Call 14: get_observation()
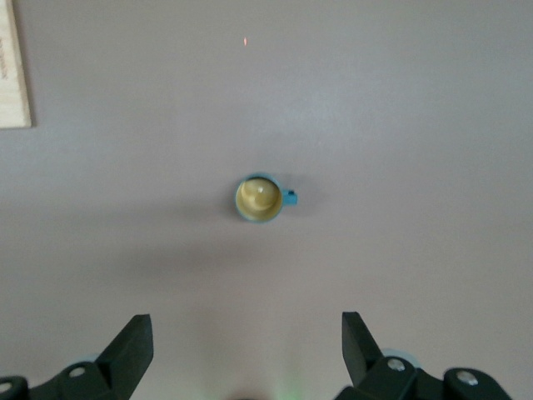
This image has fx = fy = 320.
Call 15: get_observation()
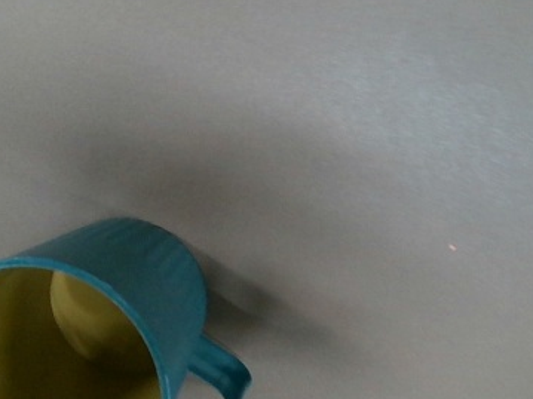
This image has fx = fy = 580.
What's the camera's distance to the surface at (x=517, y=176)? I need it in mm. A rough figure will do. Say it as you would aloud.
two hundred forty millimetres
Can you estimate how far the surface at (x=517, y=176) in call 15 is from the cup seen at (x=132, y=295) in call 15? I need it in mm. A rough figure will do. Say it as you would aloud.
one hundred sixty-four millimetres
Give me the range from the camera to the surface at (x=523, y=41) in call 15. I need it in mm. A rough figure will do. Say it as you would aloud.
two hundred thirty-four millimetres
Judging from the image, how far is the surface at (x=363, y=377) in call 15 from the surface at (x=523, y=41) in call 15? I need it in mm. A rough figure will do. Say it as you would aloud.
one hundred fifty-six millimetres
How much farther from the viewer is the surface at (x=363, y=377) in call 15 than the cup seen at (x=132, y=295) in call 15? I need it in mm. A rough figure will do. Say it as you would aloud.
eighty-three millimetres
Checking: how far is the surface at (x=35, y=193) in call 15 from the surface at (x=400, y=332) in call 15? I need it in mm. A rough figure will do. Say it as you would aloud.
one hundred seventy-four millimetres
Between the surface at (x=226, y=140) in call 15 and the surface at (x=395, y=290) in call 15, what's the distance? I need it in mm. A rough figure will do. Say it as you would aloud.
ninety-eight millimetres
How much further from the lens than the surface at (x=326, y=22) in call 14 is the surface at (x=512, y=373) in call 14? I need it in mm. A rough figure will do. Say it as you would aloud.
one hundred three millimetres
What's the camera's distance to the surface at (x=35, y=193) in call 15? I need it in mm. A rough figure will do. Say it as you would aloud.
two hundred fifty-six millimetres
